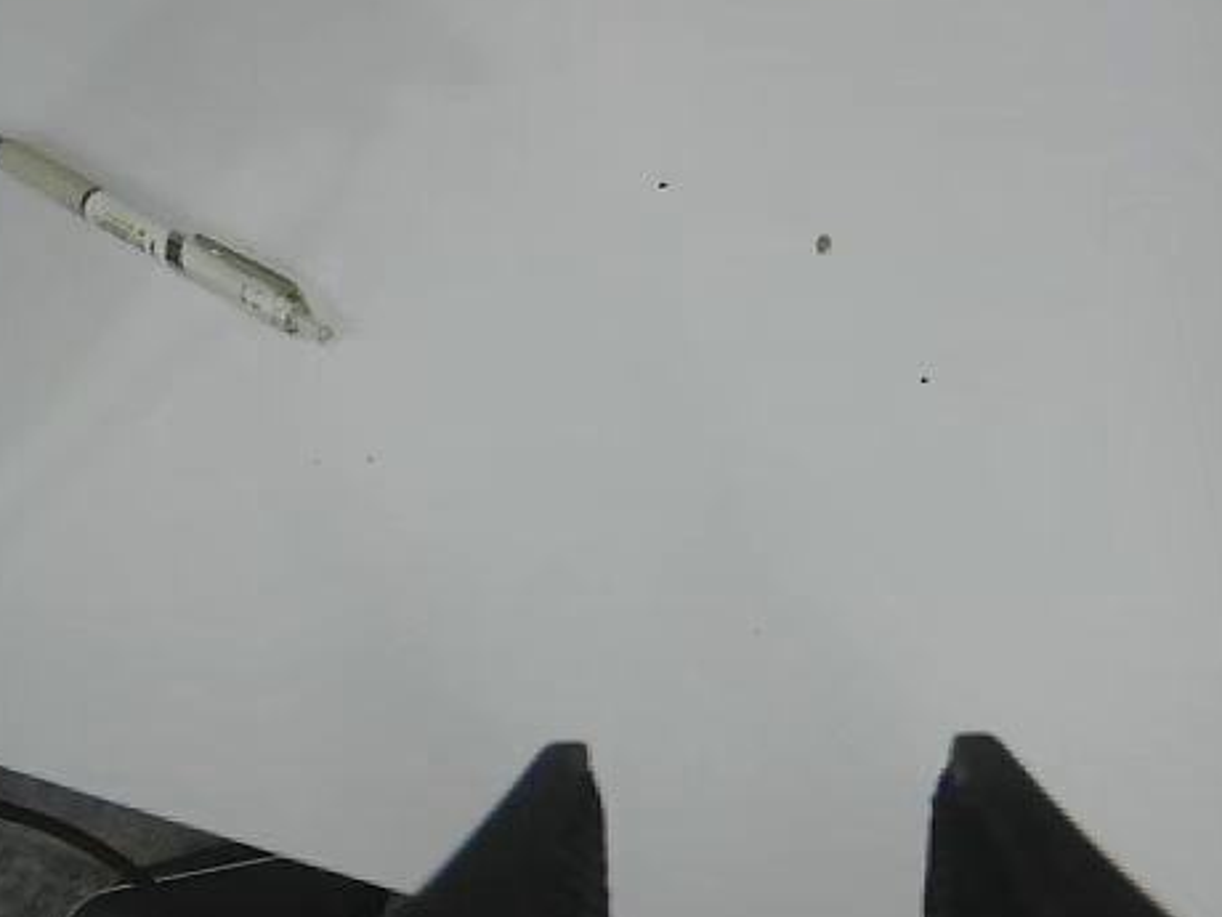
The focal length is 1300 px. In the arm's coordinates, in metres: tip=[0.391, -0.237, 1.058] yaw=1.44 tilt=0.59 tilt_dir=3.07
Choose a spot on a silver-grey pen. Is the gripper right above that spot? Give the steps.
Silver-grey pen: pixel (256, 288)
Spot straight below the gripper: (780, 733)
Offset right in the picture ≈ -0.170 m
Offset up in the picture ≈ 0.145 m
Picture right, in the arm's axes = (cos(yaw), sin(yaw)) = (cos(1.44), sin(1.44)) = (0.130, 0.991)
Picture up, in the arm's axes = (-sin(yaw), cos(yaw)) = (-0.991, 0.130)
Move = offset right * picture right + offset up * picture up = -0.170 * (0.130, 0.991) + 0.145 * (-0.991, 0.130) = (-0.166, -0.150) m
New position = tip + move = (0.391, -0.237) + (-0.166, -0.150) = (0.225, -0.387) m
Distance to move = sqrt((-0.166)^2 + (-0.150)^2) = 0.224 m
Lined up (within 0.02 m)? 0.224 >= 0.02, so no
